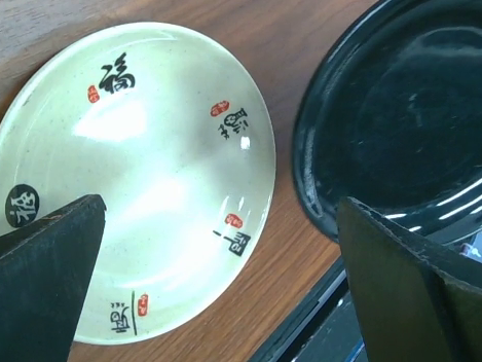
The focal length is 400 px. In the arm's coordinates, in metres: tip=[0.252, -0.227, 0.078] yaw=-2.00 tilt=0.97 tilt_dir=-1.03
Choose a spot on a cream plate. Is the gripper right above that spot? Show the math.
Cream plate: pixel (145, 117)
Spot straight below the gripper: (137, 178)
Offset right in the picture ≈ 0.004 m
Offset up in the picture ≈ 0.030 m
Picture right, in the arm's axes = (cos(yaw), sin(yaw)) = (cos(-2.00), sin(-2.00)) = (-0.416, -0.909)
Picture up, in the arm's axes = (-sin(yaw), cos(yaw)) = (0.909, -0.416)
Move = offset right · picture right + offset up · picture up = 0.004 · (-0.416, -0.909) + 0.030 · (0.909, -0.416) = (0.026, -0.016) m
Target = tip + move = (0.252, -0.227) + (0.026, -0.016) = (0.278, -0.243) m
Length of the move = √(0.026² + (-0.016)²) = 0.031 m
Lined up (within 0.02 m)? 0.031 ≥ 0.02, so no
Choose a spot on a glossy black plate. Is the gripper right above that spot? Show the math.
Glossy black plate: pixel (405, 99)
Spot straight below the gripper: (137, 178)
Offset right in the picture ≈ 0.096 m
Offset up in the picture ≈ 0.040 m
Picture right, in the arm's axes = (cos(yaw), sin(yaw)) = (cos(-2.00), sin(-2.00)) = (-0.416, -0.909)
Picture up, in the arm's axes = (-sin(yaw), cos(yaw)) = (0.909, -0.416)
Move = offset right · picture right + offset up · picture up = 0.096 · (-0.416, -0.909) + 0.040 · (0.909, -0.416) = (-0.004, -0.104) m
Target = tip + move = (0.252, -0.227) + (-0.004, -0.104) = (0.248, -0.331) m
Length of the move = √((-0.004)² + (-0.104)²) = 0.104 m
Lined up (within 0.02 m)? 0.104 ≥ 0.02, so no
